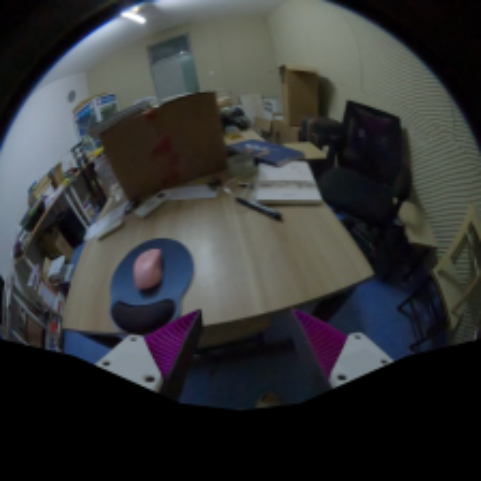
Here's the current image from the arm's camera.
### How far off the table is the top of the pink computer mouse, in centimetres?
Its top is 4.1 centimeters up.

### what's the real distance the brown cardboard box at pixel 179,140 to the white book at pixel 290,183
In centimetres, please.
The distance is about 38.7 centimeters.

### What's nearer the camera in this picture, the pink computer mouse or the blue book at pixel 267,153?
The pink computer mouse is closer.

